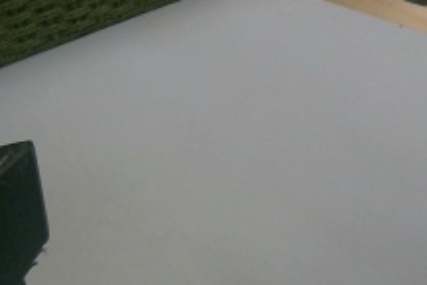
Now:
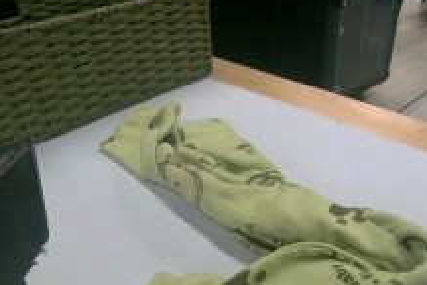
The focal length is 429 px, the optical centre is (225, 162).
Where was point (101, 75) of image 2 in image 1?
out of view
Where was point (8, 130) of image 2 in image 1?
[29, 26]
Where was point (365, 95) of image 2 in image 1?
hidden
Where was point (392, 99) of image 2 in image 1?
out of view
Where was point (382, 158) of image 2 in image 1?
out of view
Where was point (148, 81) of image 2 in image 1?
out of view
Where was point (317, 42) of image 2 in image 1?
out of view
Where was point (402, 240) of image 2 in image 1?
out of view
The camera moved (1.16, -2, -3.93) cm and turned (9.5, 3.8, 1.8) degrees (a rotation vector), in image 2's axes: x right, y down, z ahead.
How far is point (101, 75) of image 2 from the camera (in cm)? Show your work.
Match in image 1: out of view, so can't triangulate
Estimated depth ≈ 46.9 cm
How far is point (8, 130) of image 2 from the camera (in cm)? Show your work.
Match in image 1: (29, 26)
Lens distortion: small
With the camera's turn undone = (29, 26) rotated by (-9.5, -3.8, -1.8) degrees = (-2, 104)
Parallax in y = 104 - 130 = -26 px
Pixels from centre = 104 - 162 = -58 px
Depth = (focal length × move down - pixels from centre × move ahead) / parallax = (429 × (-2) - (-58) × (-3.93)) / (-26) = (-858 - 227.94) / (-26) = -1085.94 / (-26) = 41.8 cm
